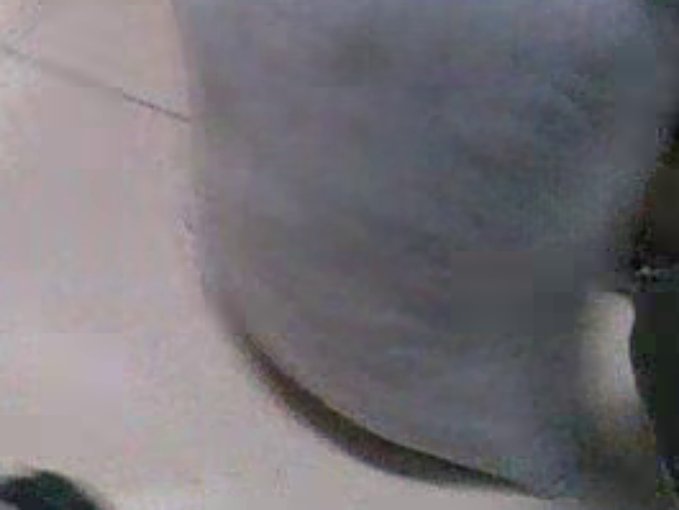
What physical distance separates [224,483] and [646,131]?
0.313 m

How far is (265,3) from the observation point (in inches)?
15.77

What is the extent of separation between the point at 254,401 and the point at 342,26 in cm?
28.9

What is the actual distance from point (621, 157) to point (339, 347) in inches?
7.45

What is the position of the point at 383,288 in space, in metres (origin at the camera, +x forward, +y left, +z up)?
(0.484, -0.019, -0.014)

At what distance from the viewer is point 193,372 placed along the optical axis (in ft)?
2.034

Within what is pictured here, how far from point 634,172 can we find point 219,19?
0.172m

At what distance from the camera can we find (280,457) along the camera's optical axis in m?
0.598

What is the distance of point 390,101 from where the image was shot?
1.305 feet

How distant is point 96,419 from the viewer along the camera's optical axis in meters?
0.598

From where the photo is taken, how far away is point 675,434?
0.106 meters

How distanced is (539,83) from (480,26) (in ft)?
0.095

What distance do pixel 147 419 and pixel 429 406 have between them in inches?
6.51

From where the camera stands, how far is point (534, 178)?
404 mm

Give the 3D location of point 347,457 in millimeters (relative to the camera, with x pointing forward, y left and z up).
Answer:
(603, -4, -113)

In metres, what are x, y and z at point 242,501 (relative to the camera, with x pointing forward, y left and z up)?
(0.584, 0.054, -0.135)

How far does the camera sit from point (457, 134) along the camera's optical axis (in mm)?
397

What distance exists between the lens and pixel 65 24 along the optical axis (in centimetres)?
75.7
